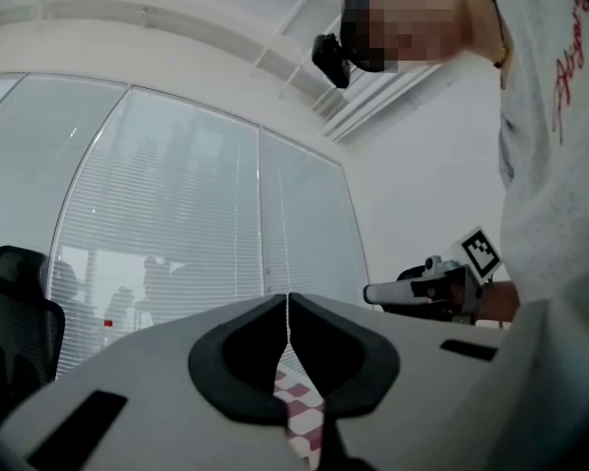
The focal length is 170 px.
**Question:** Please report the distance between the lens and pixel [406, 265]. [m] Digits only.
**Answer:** 1.49

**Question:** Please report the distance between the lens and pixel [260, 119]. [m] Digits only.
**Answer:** 1.33

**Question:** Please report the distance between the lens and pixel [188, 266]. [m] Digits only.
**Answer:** 0.77

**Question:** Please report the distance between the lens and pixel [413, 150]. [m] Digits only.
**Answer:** 1.51

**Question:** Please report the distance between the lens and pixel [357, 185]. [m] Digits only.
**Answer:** 1.98

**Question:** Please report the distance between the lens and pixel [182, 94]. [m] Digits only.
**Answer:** 0.89

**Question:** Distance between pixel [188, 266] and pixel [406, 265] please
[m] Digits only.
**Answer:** 1.75

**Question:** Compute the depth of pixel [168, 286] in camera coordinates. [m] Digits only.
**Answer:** 0.69

